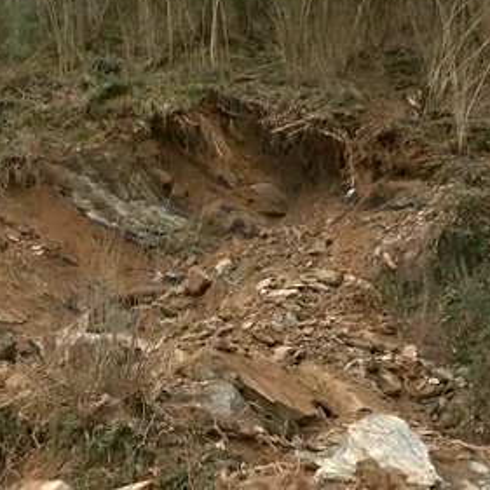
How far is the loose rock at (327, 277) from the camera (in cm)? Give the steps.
Endpoints: (314, 274), (343, 280)
Actual span ≈ 19.2 cm
Span in the image = √((343 - 314)² + (280 - 274)²) = 30 px
Focal length ≈ 970 px
Distance = focal length × actual span / span in the image = 970 × 19.2 / 30 = 620.8 cm
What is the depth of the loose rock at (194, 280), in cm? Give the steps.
Endpoints: (201, 269), (188, 296)
Actual span ≈ 20.2 cm
Span in the image = √((201 - 188)² + (296 - 269)²) = 30 px
Distance = focal length × actual span / span in the image = 970 × 20.2 / 30 = 653.1 cm
